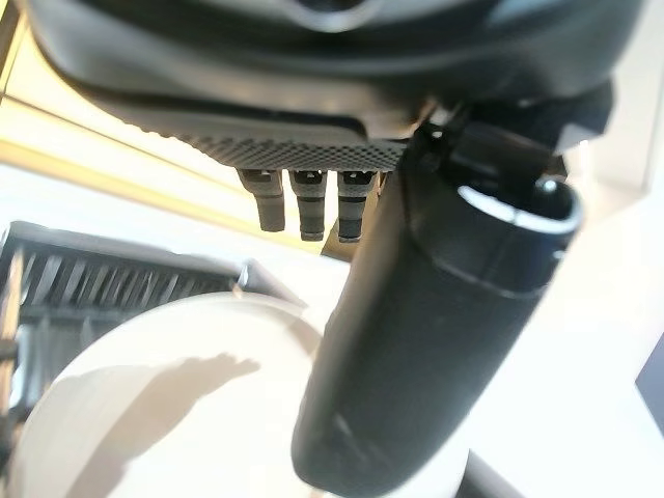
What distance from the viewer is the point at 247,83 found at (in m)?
0.05

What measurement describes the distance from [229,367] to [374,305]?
185 millimetres

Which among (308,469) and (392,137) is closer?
(392,137)

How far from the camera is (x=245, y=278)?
457 millimetres

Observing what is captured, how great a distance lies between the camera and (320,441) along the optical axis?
80 mm

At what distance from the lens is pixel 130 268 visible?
35.3 centimetres

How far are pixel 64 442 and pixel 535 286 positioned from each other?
0.718ft

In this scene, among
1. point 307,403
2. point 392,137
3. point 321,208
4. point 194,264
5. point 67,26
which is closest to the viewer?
point 67,26

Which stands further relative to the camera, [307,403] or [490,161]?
[307,403]

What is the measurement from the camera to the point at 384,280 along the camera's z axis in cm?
5.9

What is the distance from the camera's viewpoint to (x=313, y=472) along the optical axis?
86 millimetres

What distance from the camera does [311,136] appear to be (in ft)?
0.21

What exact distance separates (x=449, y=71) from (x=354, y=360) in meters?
0.05

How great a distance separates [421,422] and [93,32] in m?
0.08

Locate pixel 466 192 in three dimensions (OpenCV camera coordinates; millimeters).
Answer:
(19, -11, 51)

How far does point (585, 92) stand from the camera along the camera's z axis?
4.8cm

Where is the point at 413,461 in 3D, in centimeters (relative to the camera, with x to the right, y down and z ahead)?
(1.6, 4.8, 7.6)

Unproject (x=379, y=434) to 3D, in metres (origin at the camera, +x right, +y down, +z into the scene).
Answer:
(0.007, 0.039, 0.071)

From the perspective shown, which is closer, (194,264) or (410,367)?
(410,367)

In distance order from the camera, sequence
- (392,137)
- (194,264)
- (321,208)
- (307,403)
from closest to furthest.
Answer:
(392,137) → (307,403) → (321,208) → (194,264)

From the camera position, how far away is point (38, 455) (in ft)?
0.48

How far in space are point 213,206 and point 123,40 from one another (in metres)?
0.55
